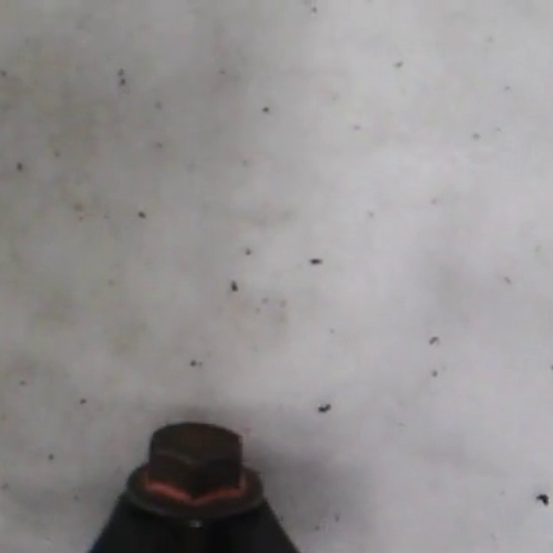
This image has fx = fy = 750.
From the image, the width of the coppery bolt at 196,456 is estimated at 1.4 centimeters.
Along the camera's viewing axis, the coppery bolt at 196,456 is 10.9 centimeters out.
